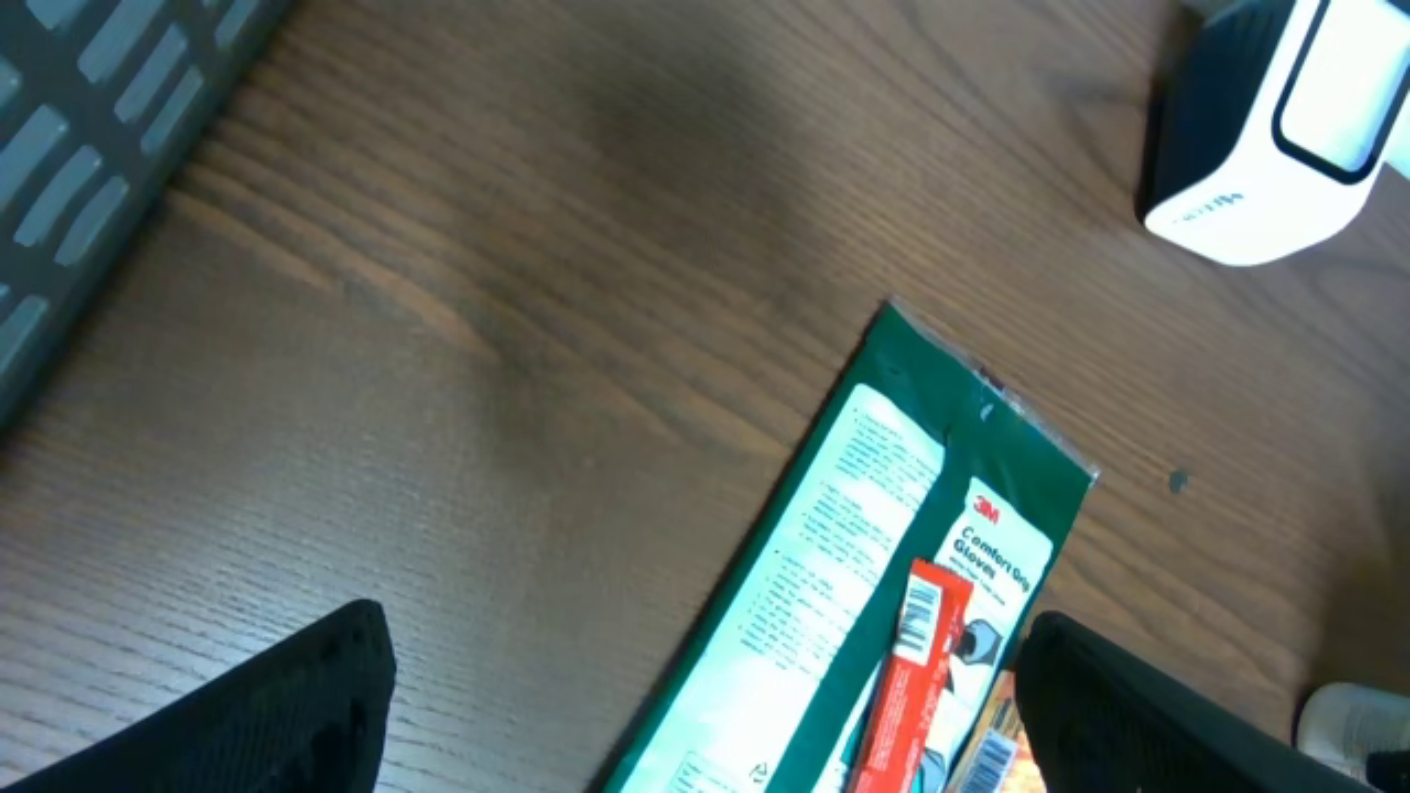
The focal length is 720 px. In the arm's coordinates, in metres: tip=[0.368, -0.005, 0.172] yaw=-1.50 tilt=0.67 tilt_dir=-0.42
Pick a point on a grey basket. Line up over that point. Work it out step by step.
Grey basket: pixel (120, 67)
Going straight down, the gripper lands at: (529, 544)
Offset right in the picture ≈ -0.106 m
Offset up in the picture ≈ 0.113 m
Picture right, in the arm's axes = (cos(yaw), sin(yaw)) = (cos(-1.50), sin(-1.50)) = (0.071, -0.997)
Picture up, in the arm's axes = (-sin(yaw), cos(yaw)) = (0.997, 0.071)
Move = offset right · picture right + offset up · picture up = -0.106 · (0.071, -0.997) + 0.113 · (0.997, 0.071) = (0.105, 0.114) m
Target = tip + move = (0.368, -0.005) + (0.105, 0.114) = (0.473, 0.109) m
Distance to move = √(0.105² + 0.114²) = 0.155 m
Lined up before the move (within 0.02 m)? 0.155 ≥ 0.02, so no
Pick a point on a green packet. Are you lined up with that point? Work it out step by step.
Green packet: pixel (933, 474)
Going straight down, the gripper lands at: (529, 544)
Offset right in the picture ≈ 0.168 m
Offset up in the picture ≈ 0.029 m
Picture right, in the arm's axes = (cos(yaw), sin(yaw)) = (cos(-1.50), sin(-1.50)) = (0.071, -0.997)
Picture up, in the arm's axes = (-sin(yaw), cos(yaw)) = (0.997, 0.071)
Move = offset right · picture right + offset up · picture up = 0.168 · (0.071, -0.997) + 0.029 · (0.997, 0.071) = (0.041, -0.165) m
Target = tip + move = (0.368, -0.005) + (0.041, -0.165) = (0.409, -0.170) m
Distance to move = √(0.041² + (-0.165)²) = 0.170 m
Lined up (within 0.02 m)? 0.170 ≥ 0.02, so no
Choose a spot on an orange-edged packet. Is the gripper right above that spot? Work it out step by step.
Orange-edged packet: pixel (937, 591)
Going straight down, the gripper lands at: (529, 544)
Offset right in the picture ≈ 0.167 m
Offset up in the picture ≈ -0.020 m
Picture right, in the arm's axes = (cos(yaw), sin(yaw)) = (cos(-1.50), sin(-1.50)) = (0.071, -0.997)
Picture up, in the arm's axes = (-sin(yaw), cos(yaw)) = (0.997, 0.071)
Move = offset right · picture right + offset up · picture up = 0.167 · (0.071, -0.997) + (-0.020) · (0.997, 0.071) = (-0.008, -0.168) m
Target = tip + move = (0.368, -0.005) + (-0.008, -0.168) = (0.360, -0.173) m
Distance to move = √((-0.008)² + (-0.168)²) = 0.168 m
Lined up (within 0.02 m)? 0.168 ≥ 0.02, so no
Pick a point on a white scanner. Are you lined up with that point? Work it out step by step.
White scanner: pixel (1285, 120)
Going straight down, the gripper lands at: (529, 544)
Offset right in the picture ≈ 0.328 m
Offset up in the picture ≈ 0.197 m
Picture right, in the arm's axes = (cos(yaw), sin(yaw)) = (cos(-1.50), sin(-1.50)) = (0.071, -0.997)
Picture up, in the arm's axes = (-sin(yaw), cos(yaw)) = (0.997, 0.071)
Move = offset right · picture right + offset up · picture up = 0.328 · (0.071, -0.997) + 0.197 · (0.997, 0.071) = (0.220, -0.313) m
Target = tip + move = (0.368, -0.005) + (0.220, -0.313) = (0.588, -0.318) m
Distance to move = √(0.220² + (-0.313)²) = 0.383 m
Lined up (within 0.02 m)? 0.383 ≥ 0.02, so no
